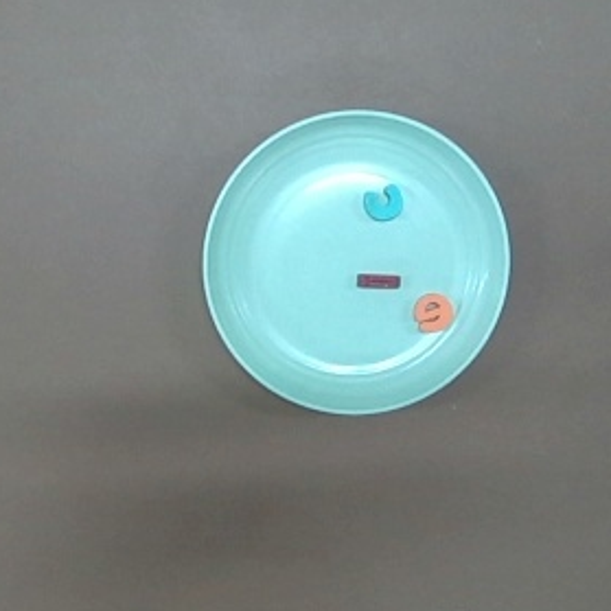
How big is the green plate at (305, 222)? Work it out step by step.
Actual size ≈ 19.6 cm
Opposite edges: (204, 262), (509, 262)
Apparent size = 509 - 204 = 305 px
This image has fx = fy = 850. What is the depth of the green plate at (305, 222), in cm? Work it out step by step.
Depth = focal length × actual size / apparent size = 850 × 19.6 / 305 = 54.6 cm
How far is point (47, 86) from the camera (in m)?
0.56
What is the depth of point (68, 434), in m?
0.60
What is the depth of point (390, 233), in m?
0.56
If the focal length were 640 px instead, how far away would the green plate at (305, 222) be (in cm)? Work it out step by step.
Depth = focal length × actual size / apparent size = 640 × 19.6 / 305 = 41.1 cm
